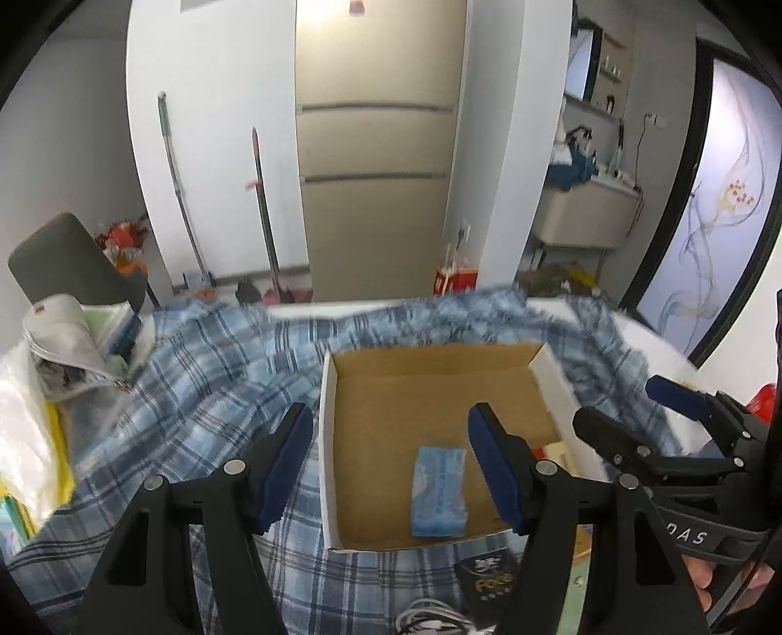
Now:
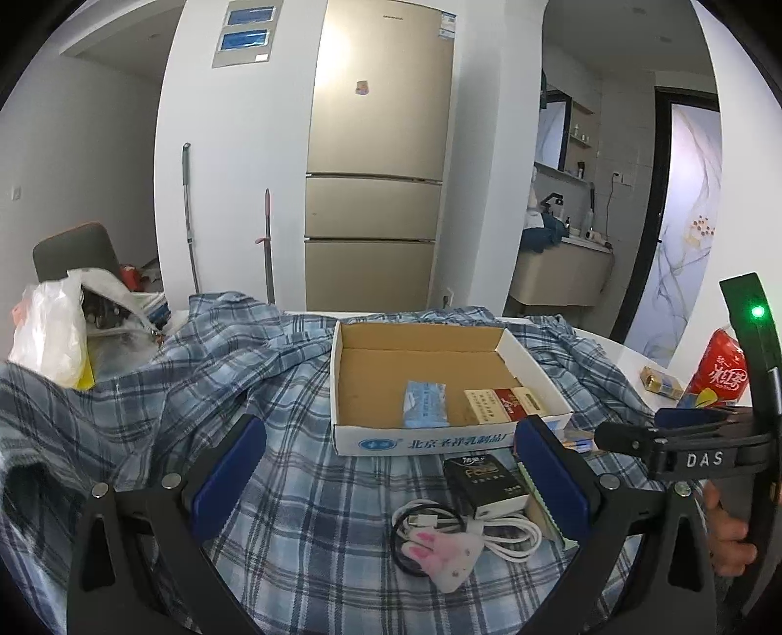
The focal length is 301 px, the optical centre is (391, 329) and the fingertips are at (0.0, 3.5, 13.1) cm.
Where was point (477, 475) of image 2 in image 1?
[488, 588]
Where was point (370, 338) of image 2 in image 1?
[370, 364]
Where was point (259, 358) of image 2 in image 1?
[236, 408]
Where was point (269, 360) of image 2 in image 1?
[246, 420]
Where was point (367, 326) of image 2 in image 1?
[365, 352]
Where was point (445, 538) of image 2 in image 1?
out of view
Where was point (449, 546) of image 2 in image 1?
out of view
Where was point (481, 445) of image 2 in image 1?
[500, 537]
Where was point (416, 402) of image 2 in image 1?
[429, 485]
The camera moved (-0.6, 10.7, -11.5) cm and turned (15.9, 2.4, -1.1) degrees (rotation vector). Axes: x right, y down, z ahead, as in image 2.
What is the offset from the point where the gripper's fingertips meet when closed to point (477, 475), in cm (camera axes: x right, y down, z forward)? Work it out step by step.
Match in image 1: (488, 588)
Lens distortion: too large to triangulate
Estimated depth ≈ 20.8 cm
Right of the camera ≈ 6.8 cm
Down from the camera ≈ 11.4 cm
Offset = (right, down, depth) - fingertips = (6.8, 11.4, 20.8) - (0.0, 3.5, 13.1) = (6.8, 7.9, 7.7) cm
Between the fingers? no
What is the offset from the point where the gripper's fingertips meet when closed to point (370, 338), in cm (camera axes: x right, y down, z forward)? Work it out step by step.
Match in image 1: (370, 364)
Lens distortion: small
With the camera's turn undone = (370, 364) rotated by (-15.9, -2.4, 1.1) degrees = (354, 454)
Disparity in y = 454 - 338 = 116 px
Pixels from centre = 454 - 329 = 125 px
Depth = (focal length × move down - pixels from centre × move ahead) / disparity = (301 × 10.7 - 125 × (-11.5)) / 116 = (3220.7 - (-1437.5)) / 116 = 4658.2 / 116 = 40.2 cm
Right of the camera = (x - centre x) × depth / focal length = (370 - 391) × 40.2 / 301 = -2.8 cm
Down from the camera = (y - centre y) × depth / focal length = (338 - 329) × 40.2 / 301 = 1.2 cm
Offset = (right, down, depth) - fingertips = (-2.8, 1.2, 40.2) - (0.0, 3.5, 13.1) = (-2.8, -2.3, 27.1) cm
Between the fingers? no
